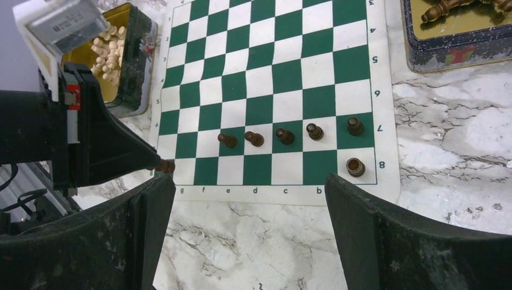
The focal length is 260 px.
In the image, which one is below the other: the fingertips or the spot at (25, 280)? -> the spot at (25, 280)
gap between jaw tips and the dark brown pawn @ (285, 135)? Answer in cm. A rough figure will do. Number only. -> 15
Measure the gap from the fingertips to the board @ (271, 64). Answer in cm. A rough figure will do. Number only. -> 22
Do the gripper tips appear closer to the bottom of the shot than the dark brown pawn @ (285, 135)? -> yes
